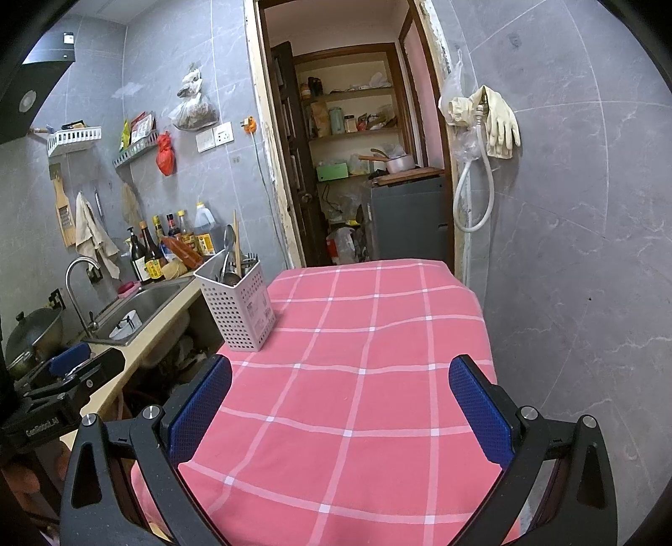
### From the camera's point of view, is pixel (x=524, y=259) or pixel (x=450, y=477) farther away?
Pixel (x=524, y=259)

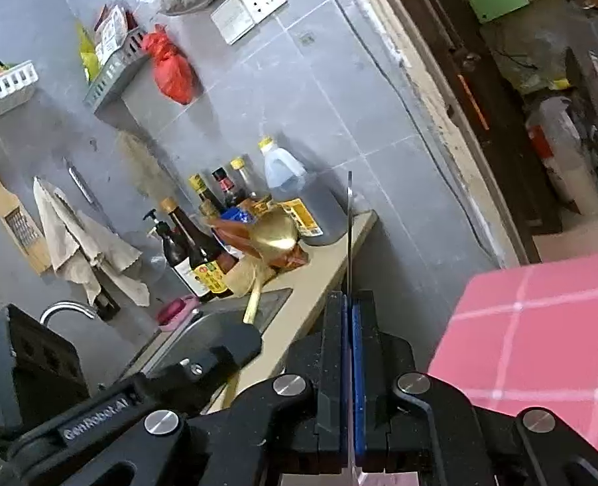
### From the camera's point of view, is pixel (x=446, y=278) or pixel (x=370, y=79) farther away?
Pixel (x=446, y=278)

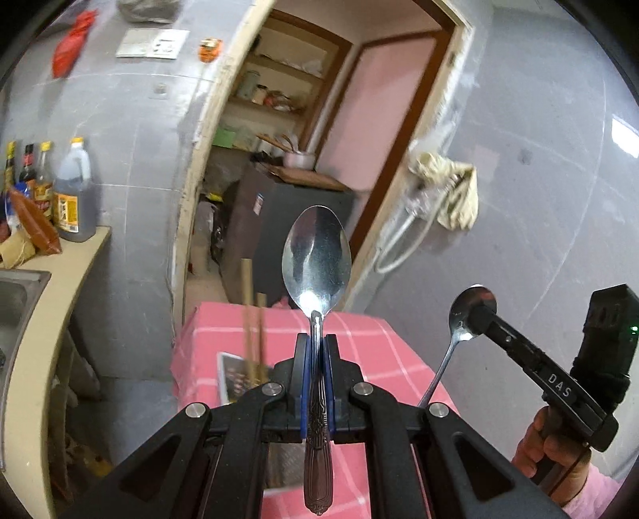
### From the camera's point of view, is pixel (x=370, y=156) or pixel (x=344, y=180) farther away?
Pixel (x=344, y=180)

